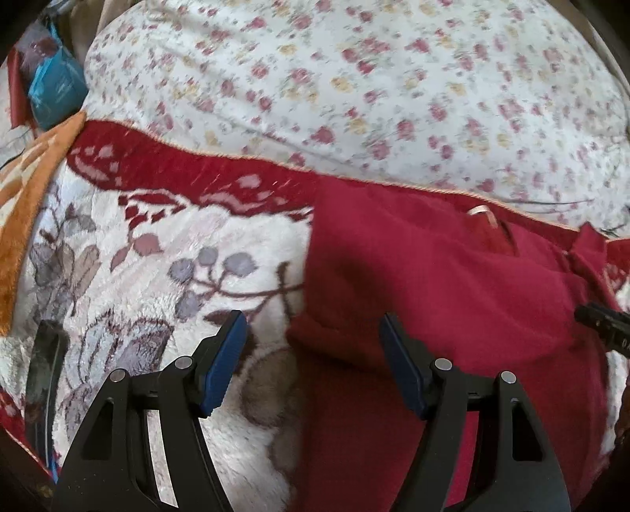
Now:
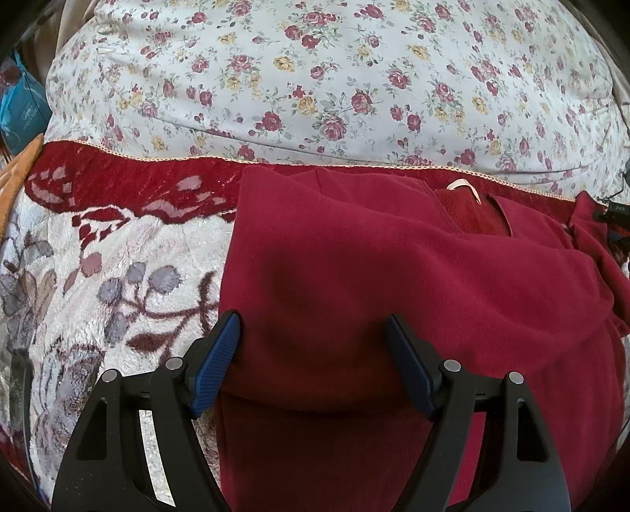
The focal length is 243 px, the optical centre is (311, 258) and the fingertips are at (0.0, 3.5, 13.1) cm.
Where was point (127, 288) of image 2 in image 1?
[198, 269]
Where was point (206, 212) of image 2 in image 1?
[272, 210]
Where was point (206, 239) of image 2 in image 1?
[276, 234]
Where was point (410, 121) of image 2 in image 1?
[444, 150]
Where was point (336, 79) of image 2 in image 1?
[385, 106]
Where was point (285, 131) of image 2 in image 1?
[336, 146]
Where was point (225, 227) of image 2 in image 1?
[292, 225]
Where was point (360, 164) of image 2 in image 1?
[396, 183]
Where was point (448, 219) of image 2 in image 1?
[469, 239]
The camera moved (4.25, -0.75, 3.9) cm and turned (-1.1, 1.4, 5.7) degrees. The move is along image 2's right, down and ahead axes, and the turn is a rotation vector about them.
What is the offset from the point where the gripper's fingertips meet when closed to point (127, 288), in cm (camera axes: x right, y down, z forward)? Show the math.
Same point in image 1: (198, 269)
Lens distortion: too large to triangulate
Depth ≈ 14.1 cm
Right of the camera ≈ -13.7 cm
Down from the camera ≈ 2.2 cm
Offset = (right, down, depth) − fingertips = (-13.7, 2.2, 14.1) − (0.0, 3.5, 13.1) = (-13.7, -1.3, 1.0) cm
Between the fingers? no
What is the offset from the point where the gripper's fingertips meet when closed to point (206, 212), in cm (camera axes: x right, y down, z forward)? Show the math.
Same point in image 1: (272, 210)
Lens distortion: too large to triangulate
Depth ≈ 20.2 cm
Right of the camera ≈ -9.5 cm
Down from the camera ≈ -4.1 cm
Offset = (right, down, depth) − fingertips = (-9.5, -4.1, 20.2) − (0.0, 3.5, 13.1) = (-9.5, -7.6, 7.1) cm
Between the fingers? no
